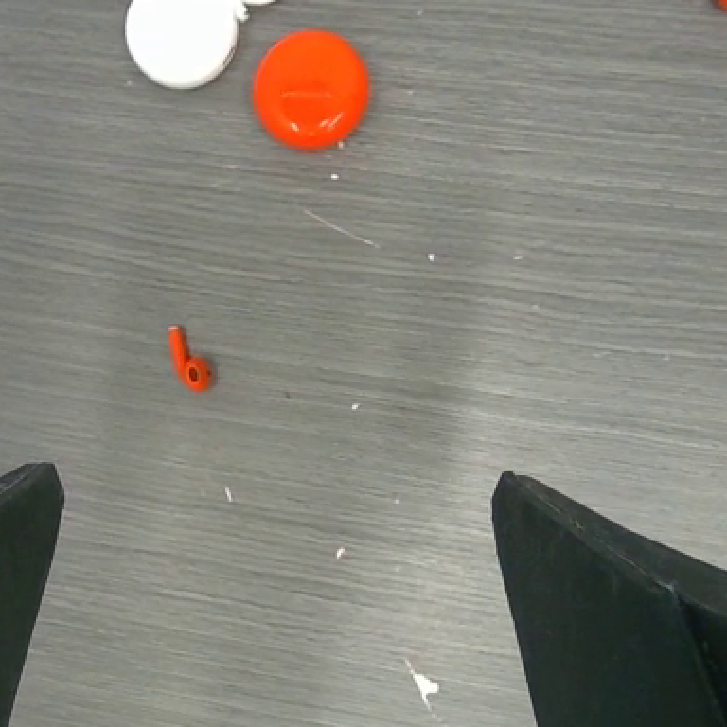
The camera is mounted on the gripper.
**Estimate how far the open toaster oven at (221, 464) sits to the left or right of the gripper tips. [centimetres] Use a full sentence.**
I can't see the open toaster oven here.

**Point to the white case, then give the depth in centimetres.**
(184, 31), 31.5cm

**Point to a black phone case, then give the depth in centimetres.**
I can't see the black phone case here.

